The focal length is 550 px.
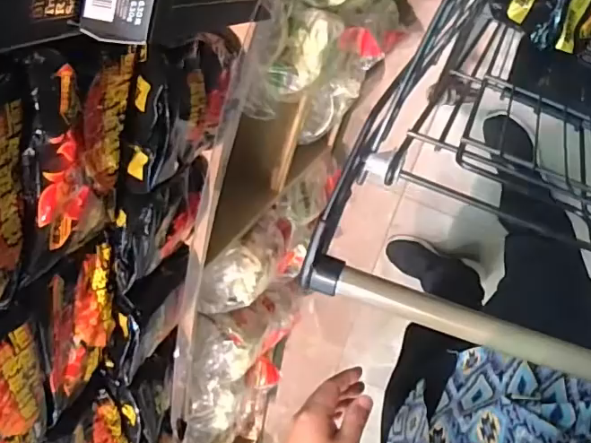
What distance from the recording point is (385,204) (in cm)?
141.3

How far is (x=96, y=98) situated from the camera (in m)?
0.422

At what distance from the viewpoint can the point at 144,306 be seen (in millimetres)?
605

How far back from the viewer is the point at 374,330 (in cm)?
160.2

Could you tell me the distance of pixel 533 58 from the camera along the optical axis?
1.997ft

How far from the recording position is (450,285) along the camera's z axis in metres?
1.248

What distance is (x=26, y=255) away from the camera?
1.379ft

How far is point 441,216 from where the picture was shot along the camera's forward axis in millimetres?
1363

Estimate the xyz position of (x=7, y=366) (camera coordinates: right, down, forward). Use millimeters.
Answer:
(-264, 111, 427)

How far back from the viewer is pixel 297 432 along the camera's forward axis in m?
0.506
